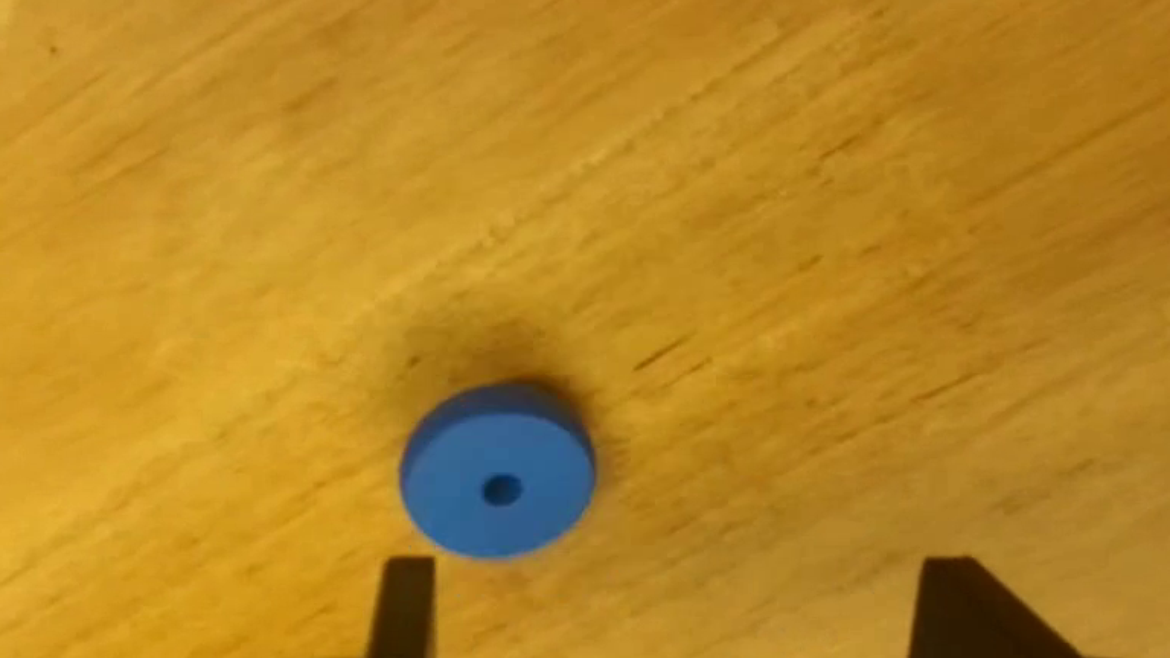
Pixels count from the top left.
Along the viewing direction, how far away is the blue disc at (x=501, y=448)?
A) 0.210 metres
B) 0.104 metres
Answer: A
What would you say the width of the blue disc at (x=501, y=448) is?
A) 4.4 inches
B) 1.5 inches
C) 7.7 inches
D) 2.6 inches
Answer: B
